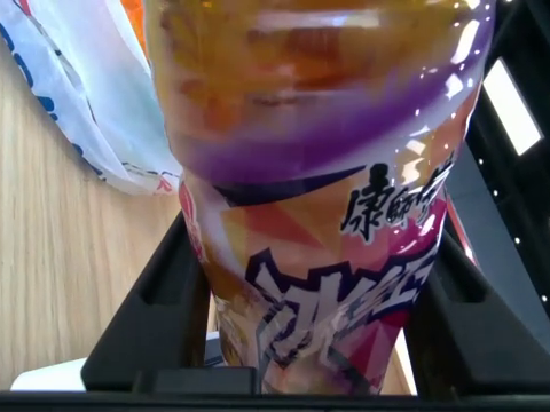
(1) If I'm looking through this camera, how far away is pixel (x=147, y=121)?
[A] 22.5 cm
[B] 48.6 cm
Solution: A
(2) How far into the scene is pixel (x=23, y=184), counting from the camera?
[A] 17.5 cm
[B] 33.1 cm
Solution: A
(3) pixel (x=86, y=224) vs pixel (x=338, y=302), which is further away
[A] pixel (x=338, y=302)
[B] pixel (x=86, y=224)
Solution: B
